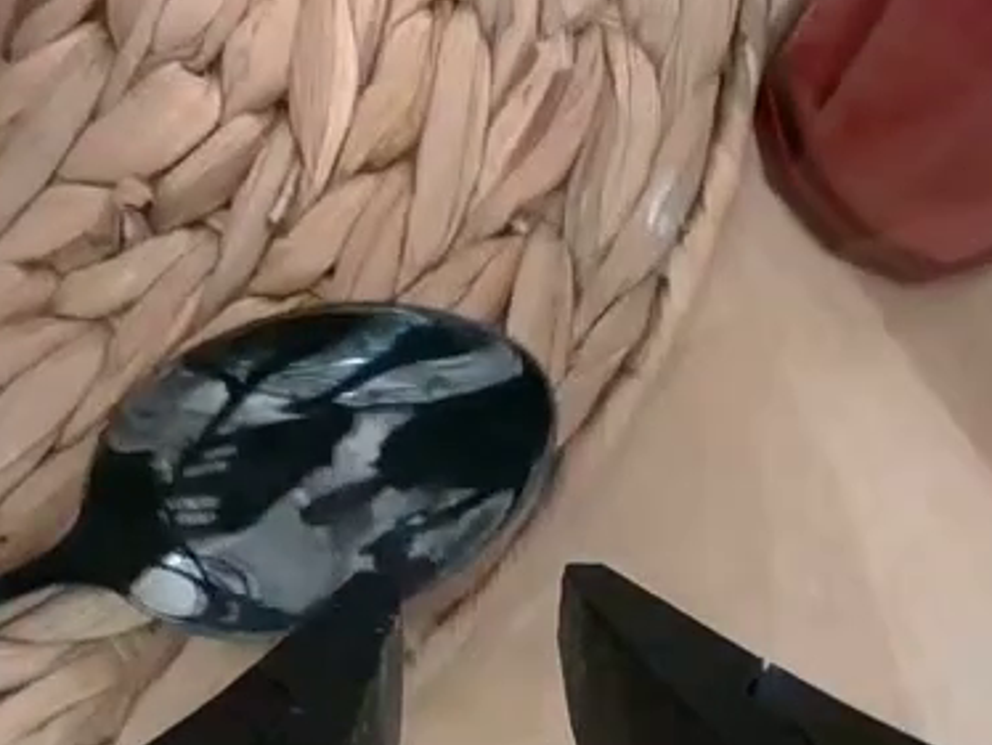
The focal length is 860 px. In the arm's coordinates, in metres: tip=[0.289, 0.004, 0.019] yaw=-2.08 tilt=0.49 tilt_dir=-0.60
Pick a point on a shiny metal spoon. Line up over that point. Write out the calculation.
Shiny metal spoon: pixel (324, 462)
Where the gripper would land: (473, 583)
Offset right in the picture ≈ -0.023 m
Offset up in the picture ≈ 0.017 m
Picture right, in the arm's axes = (cos(yaw), sin(yaw)) = (cos(-2.08), sin(-2.08)) = (-0.487, -0.873)
Picture up, in the arm's axes = (-sin(yaw), cos(yaw)) = (0.873, -0.487)
Move = offset right × picture right + offset up × picture up = -0.023 × (-0.487, -0.873) + 0.017 × (0.873, -0.487) = (0.026, 0.012) m
Goal = tip + move = (0.289, 0.004) + (0.026, 0.012) = (0.315, 0.016) m
Distance to move = √(0.026² + 0.012²) = 0.029 m
Lined up already (within 0.02 m)? 0.029 ≥ 0.02, so no
